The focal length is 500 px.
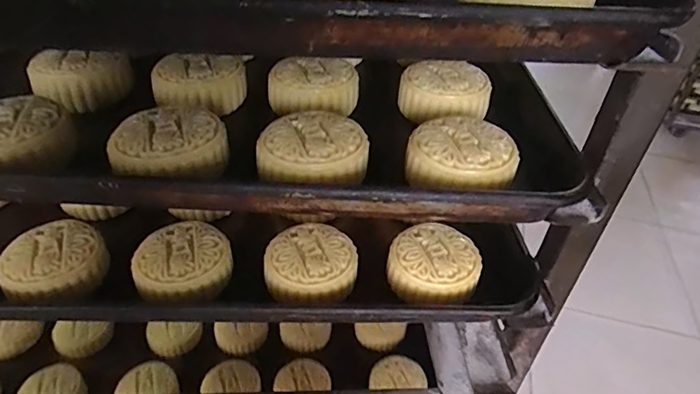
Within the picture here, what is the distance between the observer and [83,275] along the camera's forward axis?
342 millimetres

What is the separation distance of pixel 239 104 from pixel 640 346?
1.759 metres

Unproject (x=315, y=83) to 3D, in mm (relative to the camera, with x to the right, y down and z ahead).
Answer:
(-24, -80, 354)

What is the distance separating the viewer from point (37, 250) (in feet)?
1.132

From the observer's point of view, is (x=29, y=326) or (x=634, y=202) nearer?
(x=29, y=326)

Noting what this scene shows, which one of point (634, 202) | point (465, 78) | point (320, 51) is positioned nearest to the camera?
point (320, 51)

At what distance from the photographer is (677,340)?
1699 millimetres

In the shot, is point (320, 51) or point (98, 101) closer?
point (320, 51)

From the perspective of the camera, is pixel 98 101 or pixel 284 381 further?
pixel 284 381

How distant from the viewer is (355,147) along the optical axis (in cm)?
28.9

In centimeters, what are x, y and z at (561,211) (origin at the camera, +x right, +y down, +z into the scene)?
(12.5, 0.9, 29.7)

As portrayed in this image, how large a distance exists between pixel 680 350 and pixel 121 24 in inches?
78.14

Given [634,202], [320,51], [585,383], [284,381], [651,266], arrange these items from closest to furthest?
[320,51] → [284,381] → [585,383] → [651,266] → [634,202]

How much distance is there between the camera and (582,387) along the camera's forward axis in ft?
4.987

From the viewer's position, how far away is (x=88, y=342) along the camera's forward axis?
2.038ft

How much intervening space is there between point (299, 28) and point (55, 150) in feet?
0.584

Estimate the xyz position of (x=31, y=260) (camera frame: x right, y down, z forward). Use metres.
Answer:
(-0.216, 0.043, 0.339)

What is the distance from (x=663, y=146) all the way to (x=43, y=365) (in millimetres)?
2755

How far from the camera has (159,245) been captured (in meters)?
0.357

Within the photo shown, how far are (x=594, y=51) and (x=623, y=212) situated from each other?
219.3cm

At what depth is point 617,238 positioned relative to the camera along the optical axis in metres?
2.018

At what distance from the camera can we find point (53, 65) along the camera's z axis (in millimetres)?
350

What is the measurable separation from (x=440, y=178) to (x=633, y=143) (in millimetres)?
116
